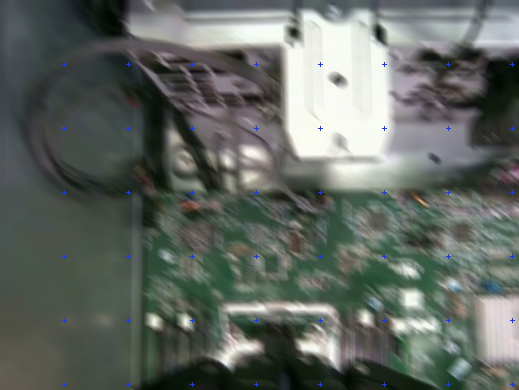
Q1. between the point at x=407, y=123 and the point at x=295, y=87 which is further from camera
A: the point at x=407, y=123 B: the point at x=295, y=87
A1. A

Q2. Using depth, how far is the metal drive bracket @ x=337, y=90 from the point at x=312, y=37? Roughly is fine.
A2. 3 centimeters

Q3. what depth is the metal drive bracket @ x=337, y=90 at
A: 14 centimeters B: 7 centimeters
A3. A

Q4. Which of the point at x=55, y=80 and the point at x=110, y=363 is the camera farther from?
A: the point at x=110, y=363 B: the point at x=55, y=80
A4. A

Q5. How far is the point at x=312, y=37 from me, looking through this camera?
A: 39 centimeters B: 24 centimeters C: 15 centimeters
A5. C

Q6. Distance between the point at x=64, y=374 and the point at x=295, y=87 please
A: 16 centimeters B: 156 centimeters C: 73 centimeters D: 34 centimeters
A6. A

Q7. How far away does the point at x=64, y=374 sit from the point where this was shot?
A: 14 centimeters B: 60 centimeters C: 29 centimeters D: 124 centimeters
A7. A

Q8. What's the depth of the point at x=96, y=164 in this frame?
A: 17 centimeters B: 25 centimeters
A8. A

